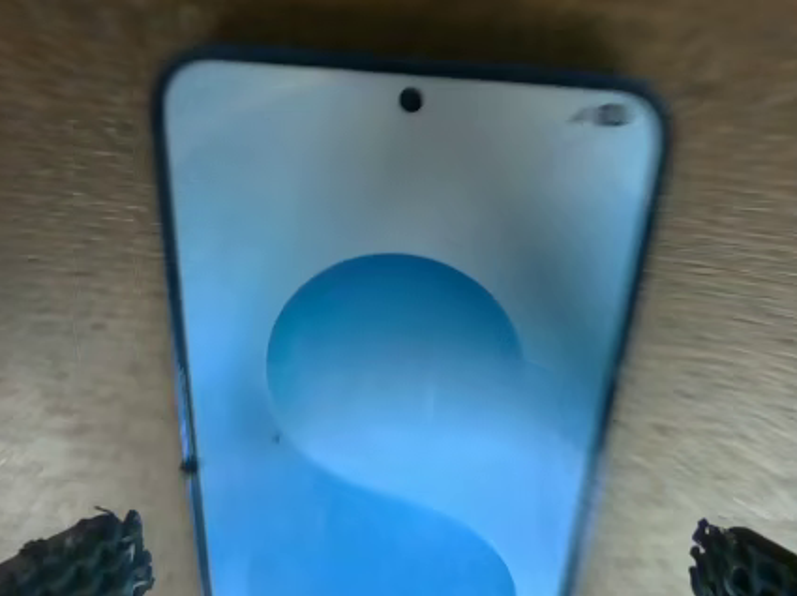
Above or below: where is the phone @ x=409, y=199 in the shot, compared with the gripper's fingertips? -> above
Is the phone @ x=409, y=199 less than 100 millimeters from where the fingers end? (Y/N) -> Y
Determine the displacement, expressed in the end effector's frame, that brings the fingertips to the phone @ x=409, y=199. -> 3 millimeters left, 50 millimeters up and 24 millimeters forward
